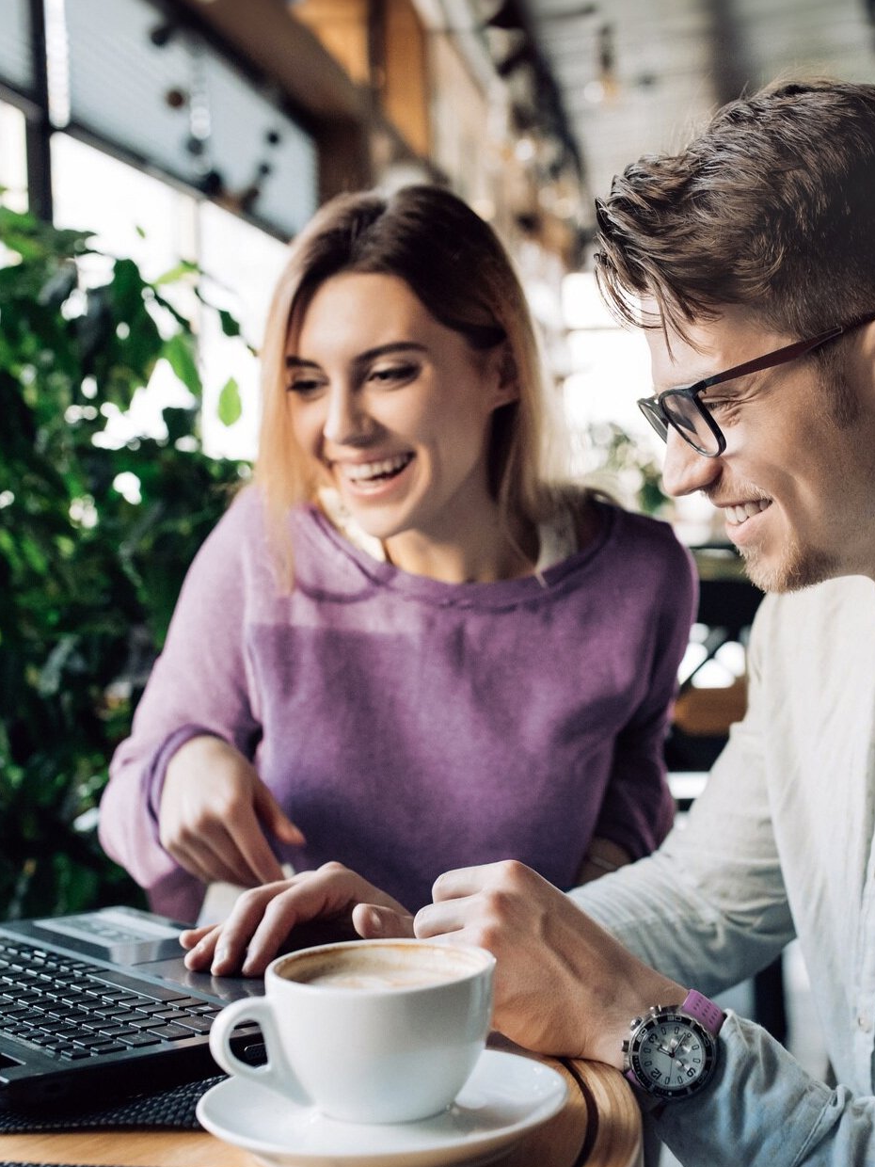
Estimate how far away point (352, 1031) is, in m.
0.75
